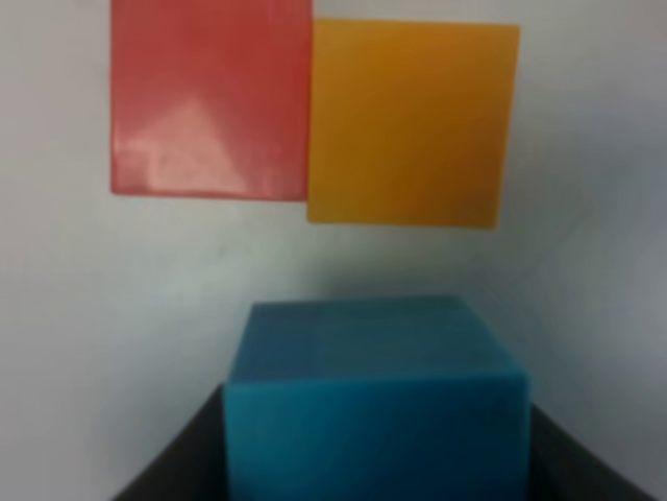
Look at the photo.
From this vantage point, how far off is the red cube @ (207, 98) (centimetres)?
approximately 12.8 centimetres
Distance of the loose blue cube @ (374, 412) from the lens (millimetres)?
approximately 95 millimetres
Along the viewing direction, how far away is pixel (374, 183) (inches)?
approximately 5.1 inches
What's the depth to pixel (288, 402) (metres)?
approximately 0.094 metres
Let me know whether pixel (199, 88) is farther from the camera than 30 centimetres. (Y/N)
N
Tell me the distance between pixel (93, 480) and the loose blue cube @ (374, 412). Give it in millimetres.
approximately 47 millimetres
